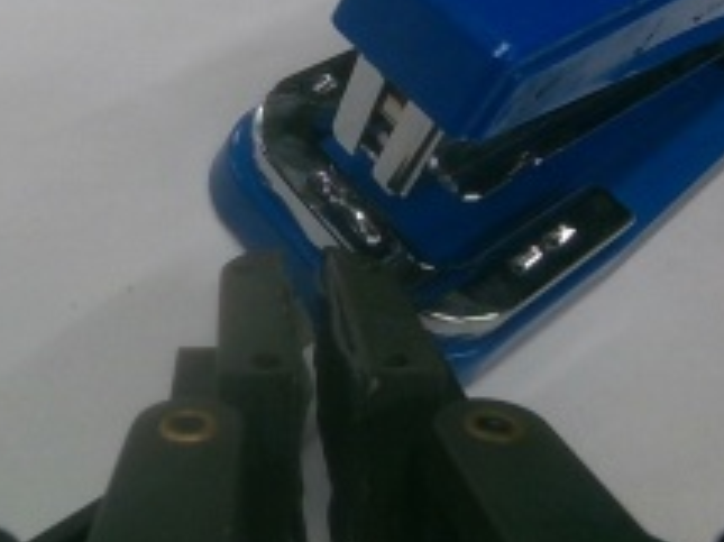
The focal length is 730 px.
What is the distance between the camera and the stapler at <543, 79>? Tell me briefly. It's roughly 0.088 meters from the lens.
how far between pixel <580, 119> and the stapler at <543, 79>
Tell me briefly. Around 0.035 meters, point to point.
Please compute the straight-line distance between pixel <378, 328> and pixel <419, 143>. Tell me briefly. I get 0.028 meters.
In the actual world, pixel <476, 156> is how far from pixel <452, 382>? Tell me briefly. 0.042 meters or so.
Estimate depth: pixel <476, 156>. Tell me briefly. It's roughly 0.107 meters from the lens.
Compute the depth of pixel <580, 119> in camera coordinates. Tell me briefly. Estimated at 0.120 meters.
